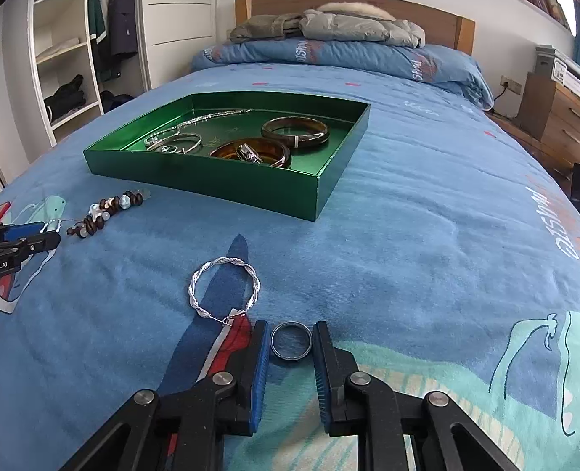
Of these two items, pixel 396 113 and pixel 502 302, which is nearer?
pixel 502 302

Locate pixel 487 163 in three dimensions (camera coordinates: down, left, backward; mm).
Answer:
(-111, -279, -282)

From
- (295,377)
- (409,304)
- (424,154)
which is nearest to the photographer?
(295,377)

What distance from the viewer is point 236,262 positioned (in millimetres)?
144

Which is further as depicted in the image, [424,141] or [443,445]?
[424,141]

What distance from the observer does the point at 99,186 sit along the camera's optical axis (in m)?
0.230

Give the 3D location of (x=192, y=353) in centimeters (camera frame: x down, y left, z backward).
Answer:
(5.4, 4.6, -10.7)

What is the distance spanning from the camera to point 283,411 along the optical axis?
0.089 m

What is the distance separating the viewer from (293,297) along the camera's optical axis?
12.8 cm

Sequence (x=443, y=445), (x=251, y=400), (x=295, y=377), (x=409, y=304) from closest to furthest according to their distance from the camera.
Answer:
(x=443, y=445) → (x=251, y=400) → (x=295, y=377) → (x=409, y=304)

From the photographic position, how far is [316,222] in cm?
16.9

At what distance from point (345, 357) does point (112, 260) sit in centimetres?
16.2

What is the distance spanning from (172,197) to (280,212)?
0.094 m

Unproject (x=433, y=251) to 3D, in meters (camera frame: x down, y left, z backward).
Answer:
(0.009, -0.094, -0.152)

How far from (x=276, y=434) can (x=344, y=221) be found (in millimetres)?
132

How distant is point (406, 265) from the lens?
143 mm

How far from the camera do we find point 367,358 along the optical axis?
0.339 ft

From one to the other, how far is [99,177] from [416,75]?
4.092ft

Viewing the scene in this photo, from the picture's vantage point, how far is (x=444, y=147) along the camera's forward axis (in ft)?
0.979

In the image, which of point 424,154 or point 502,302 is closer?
point 502,302

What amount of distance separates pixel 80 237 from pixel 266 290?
7.02 inches

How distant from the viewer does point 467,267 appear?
14.1 centimetres

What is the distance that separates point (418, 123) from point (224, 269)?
409 millimetres
